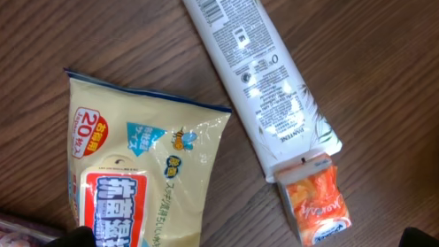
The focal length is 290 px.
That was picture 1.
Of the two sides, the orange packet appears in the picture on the right.
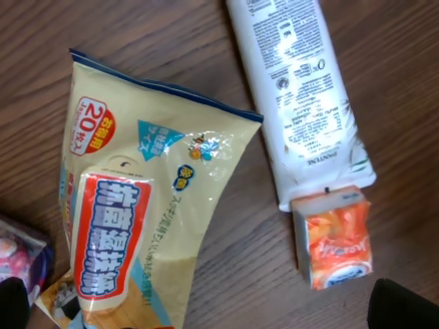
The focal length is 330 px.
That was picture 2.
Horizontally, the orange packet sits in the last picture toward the right.
